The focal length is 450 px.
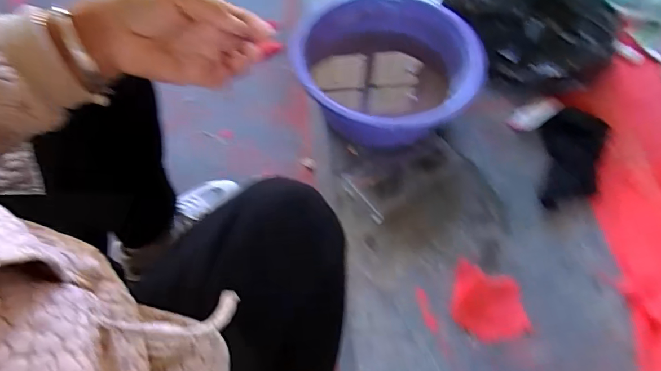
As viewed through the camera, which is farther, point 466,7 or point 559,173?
point 466,7

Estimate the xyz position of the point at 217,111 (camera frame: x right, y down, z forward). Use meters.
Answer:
(-0.254, -0.166, 1.009)

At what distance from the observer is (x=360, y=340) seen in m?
0.579

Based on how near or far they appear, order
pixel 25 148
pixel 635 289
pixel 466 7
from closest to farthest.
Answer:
1. pixel 25 148
2. pixel 635 289
3. pixel 466 7

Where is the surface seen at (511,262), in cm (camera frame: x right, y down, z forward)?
(26.1, 11.0, 63.8)

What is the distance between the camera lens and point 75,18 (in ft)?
1.052

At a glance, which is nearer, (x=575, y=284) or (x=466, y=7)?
(x=575, y=284)

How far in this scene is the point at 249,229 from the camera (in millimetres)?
425

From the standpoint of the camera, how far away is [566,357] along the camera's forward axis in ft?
1.846

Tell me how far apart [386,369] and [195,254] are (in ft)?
0.972

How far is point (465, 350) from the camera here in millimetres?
577

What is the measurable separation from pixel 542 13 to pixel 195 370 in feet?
2.527

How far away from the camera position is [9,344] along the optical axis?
0.626 ft

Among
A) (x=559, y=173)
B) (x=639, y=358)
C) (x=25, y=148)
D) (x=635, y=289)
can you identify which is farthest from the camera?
(x=559, y=173)

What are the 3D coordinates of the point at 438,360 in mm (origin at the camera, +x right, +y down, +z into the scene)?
(140, 226, 572)

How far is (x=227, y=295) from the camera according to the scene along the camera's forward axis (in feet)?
1.073

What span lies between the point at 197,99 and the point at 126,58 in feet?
2.232

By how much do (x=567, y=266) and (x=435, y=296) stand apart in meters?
0.197

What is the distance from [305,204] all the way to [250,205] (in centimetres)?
5.3

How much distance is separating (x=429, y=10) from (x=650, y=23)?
54.5 cm

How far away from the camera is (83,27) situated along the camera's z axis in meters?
0.323

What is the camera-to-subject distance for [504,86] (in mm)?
809

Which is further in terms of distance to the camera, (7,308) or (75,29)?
(75,29)
